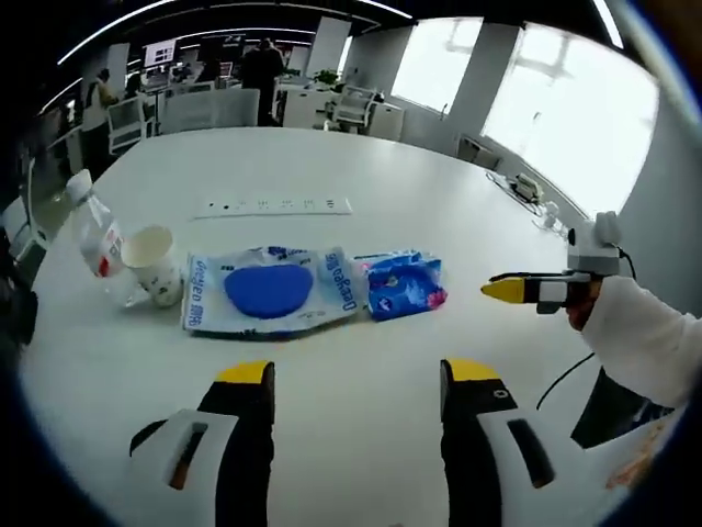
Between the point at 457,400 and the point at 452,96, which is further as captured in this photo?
the point at 452,96

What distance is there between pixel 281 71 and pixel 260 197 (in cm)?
238.5

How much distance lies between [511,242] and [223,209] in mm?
716

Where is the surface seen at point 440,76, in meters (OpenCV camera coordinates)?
(1.208, -2.692, 2.423)

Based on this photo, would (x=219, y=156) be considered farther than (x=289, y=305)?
Yes

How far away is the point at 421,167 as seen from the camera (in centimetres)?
77.3

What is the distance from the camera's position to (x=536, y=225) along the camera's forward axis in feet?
2.620

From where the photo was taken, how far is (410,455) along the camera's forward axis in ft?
0.552

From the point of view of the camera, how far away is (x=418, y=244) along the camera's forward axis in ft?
1.374

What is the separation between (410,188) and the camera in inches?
23.43

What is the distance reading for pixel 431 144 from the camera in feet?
9.265

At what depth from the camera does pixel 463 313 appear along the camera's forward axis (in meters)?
0.324

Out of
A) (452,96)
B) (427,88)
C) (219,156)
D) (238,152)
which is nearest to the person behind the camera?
(219,156)

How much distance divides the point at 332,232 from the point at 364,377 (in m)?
0.234

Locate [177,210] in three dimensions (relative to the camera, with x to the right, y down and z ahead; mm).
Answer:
(-325, -92, 318)

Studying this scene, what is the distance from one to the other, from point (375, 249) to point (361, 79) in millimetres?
5716

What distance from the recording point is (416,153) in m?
0.906
